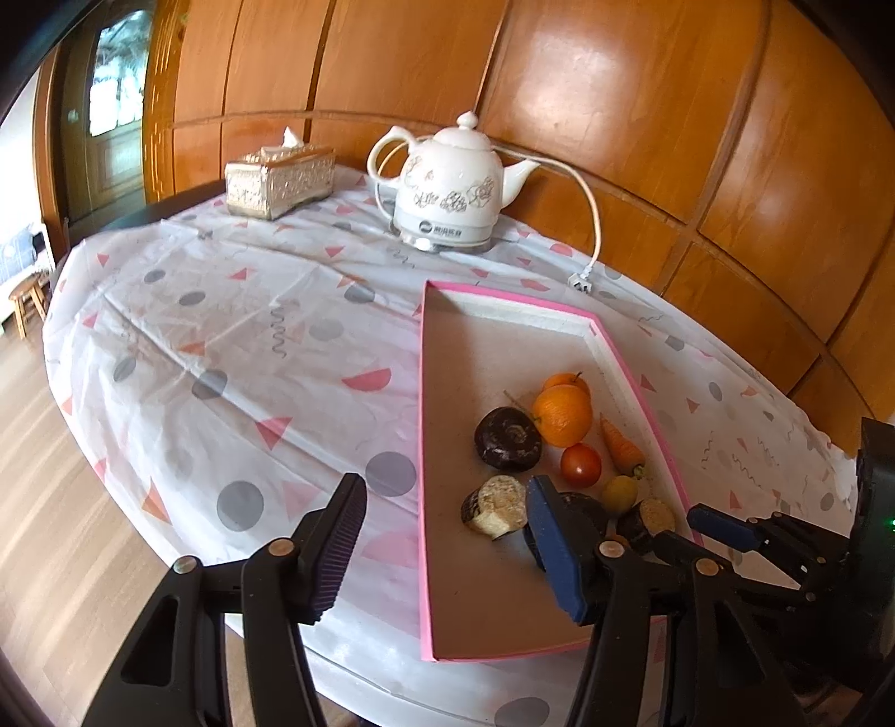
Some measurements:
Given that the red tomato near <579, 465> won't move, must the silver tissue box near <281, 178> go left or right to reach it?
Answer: Right.
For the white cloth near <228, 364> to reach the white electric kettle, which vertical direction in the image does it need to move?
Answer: Up.
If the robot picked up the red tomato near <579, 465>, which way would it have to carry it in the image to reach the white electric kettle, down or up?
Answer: Up.
